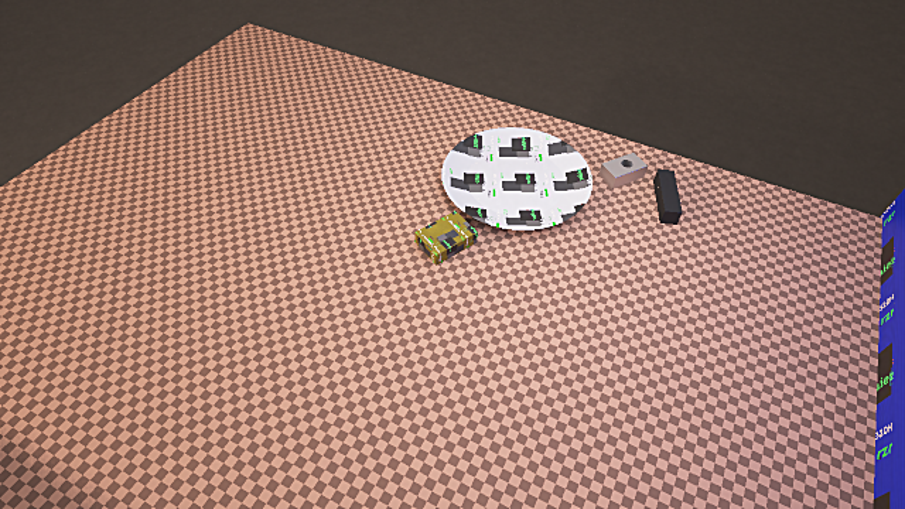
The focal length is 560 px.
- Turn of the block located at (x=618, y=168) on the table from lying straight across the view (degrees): 26
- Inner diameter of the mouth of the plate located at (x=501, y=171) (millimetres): 257
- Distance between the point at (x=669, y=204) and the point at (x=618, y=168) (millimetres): 112
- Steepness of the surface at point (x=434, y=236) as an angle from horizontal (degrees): 0
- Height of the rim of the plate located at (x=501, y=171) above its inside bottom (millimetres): 15
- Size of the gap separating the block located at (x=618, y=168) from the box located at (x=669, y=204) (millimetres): 17
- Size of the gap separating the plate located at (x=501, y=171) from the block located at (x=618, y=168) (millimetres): 22
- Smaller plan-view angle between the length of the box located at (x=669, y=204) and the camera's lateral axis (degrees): 83
